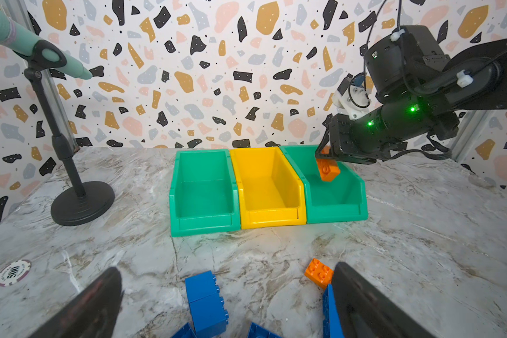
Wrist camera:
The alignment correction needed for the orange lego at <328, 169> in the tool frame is 206 millimetres to the right and 132 millimetres down.
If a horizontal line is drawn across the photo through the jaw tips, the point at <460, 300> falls below it.
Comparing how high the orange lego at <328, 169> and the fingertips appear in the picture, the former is higher.
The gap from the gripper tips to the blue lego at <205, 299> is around 219 millimetres.
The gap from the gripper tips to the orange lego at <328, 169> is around 394 millimetres.
